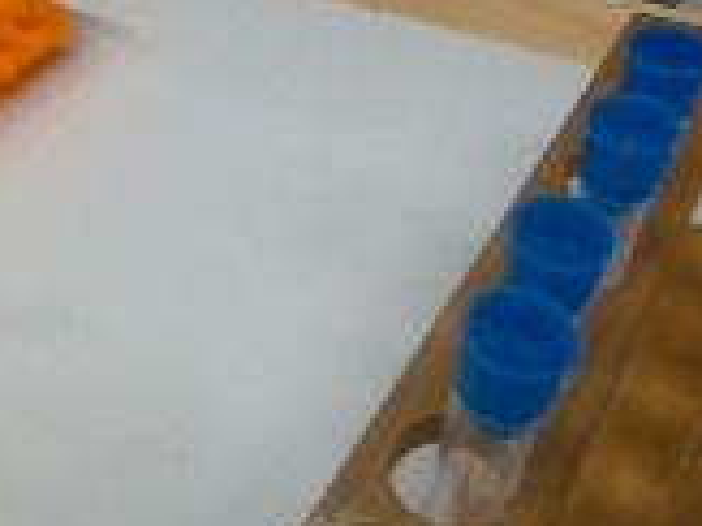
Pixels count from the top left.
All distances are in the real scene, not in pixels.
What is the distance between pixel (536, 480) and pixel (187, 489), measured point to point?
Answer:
12.4 cm
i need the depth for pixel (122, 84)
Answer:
40.6 cm
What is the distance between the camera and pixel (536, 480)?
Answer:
16.9 cm
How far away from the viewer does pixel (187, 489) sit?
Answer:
26.3 cm
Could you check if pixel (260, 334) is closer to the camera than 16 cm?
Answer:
nope
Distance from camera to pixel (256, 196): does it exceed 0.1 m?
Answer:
yep
